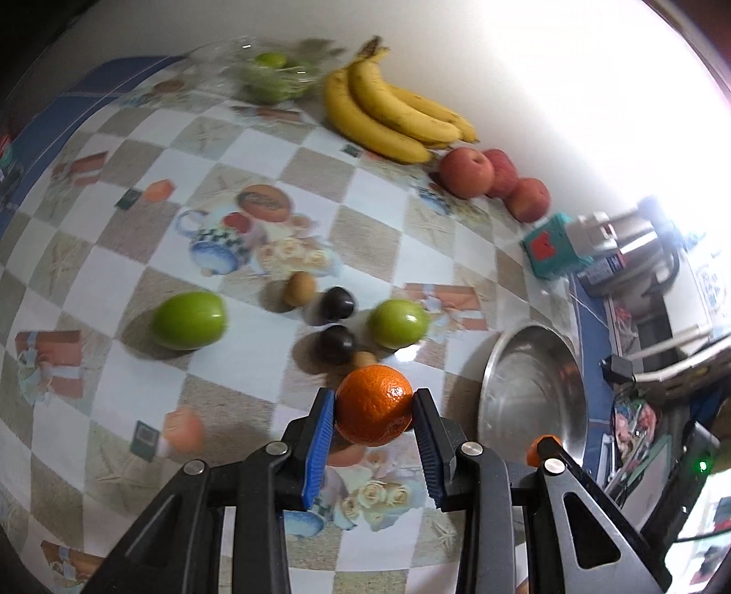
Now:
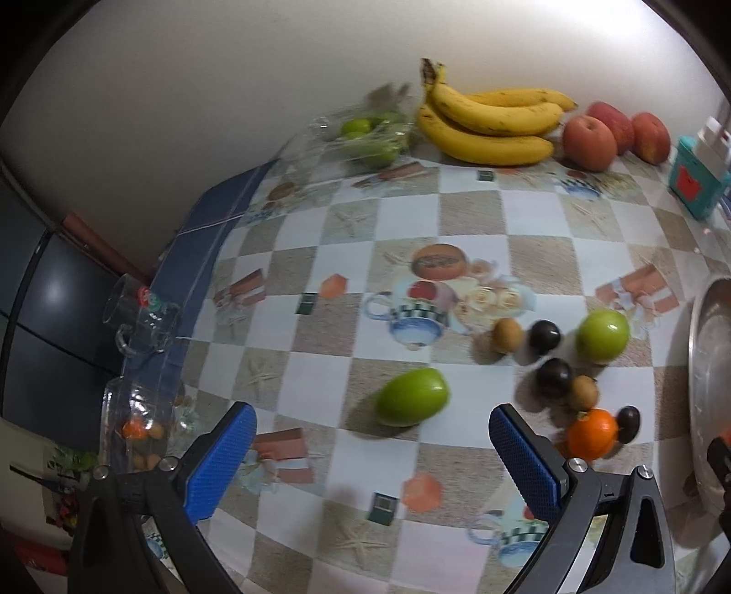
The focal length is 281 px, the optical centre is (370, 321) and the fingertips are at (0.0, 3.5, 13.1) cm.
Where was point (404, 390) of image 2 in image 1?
[182, 310]
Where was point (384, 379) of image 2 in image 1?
[169, 295]
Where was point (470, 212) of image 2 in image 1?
[319, 173]
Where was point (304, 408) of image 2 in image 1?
[89, 309]
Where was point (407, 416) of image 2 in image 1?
[179, 340]
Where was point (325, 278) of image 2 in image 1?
[156, 180]
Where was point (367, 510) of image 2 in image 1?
[130, 440]
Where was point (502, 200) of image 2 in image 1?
[354, 175]
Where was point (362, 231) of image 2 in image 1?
[212, 150]
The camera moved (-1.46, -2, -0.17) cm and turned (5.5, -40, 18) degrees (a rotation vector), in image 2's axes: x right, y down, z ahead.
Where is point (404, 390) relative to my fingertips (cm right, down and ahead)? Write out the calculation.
In image 1: (182, 310)
Lens distortion: too large to triangulate
Depth by eye ≈ 17.9 cm
Right of the camera = (x − centre x) × depth ÷ focal length = (404 − 370) × 17.9 ÷ 281 = 2.2 cm
Down from the camera = (y − centre y) × depth ÷ focal length = (390 − 321) × 17.9 ÷ 281 = 4.4 cm
From the fingertips = (right, down, depth) − fingertips = (2.2, 4.4, 17.9) − (0.0, 3.5, 13.1) = (2.2, 0.9, 4.8) cm
If I closed now, would that point be between the fingertips? no
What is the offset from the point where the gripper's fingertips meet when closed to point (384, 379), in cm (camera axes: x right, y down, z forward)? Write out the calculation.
In image 1: (169, 295)
Lens distortion: too large to triangulate
Depth by eye ≈ 22.2 cm
Right of the camera = (x − centre x) × depth ÷ focal length = (384 − 370) × 22.2 ÷ 281 = 1.1 cm
Down from the camera = (y − centre y) × depth ÷ focal length = (379 − 321) × 22.2 ÷ 281 = 4.6 cm
From the fingertips = (right, down, depth) − fingertips = (1.1, 4.6, 22.2) − (0.0, 3.5, 13.1) = (1.1, 1.1, 9.1) cm
If I closed now, would that point be between the fingertips? no
